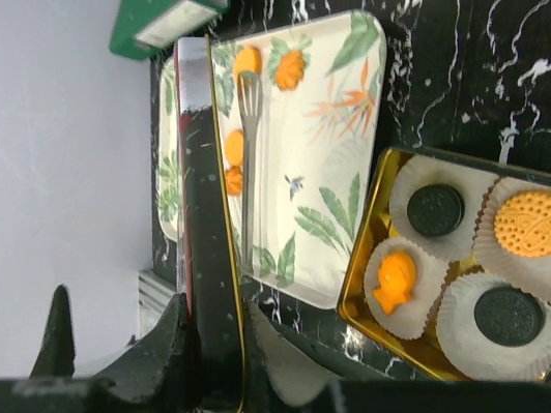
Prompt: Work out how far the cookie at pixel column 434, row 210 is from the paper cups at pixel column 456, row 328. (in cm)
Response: Roughly 10.2 centimetres.

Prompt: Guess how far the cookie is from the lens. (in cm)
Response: Roughly 34.3 centimetres.

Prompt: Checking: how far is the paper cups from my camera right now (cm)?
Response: Roughly 34.1 centimetres.

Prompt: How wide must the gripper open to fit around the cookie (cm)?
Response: Roughly 4.5 centimetres.

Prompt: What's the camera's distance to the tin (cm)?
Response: Roughly 38.8 centimetres.

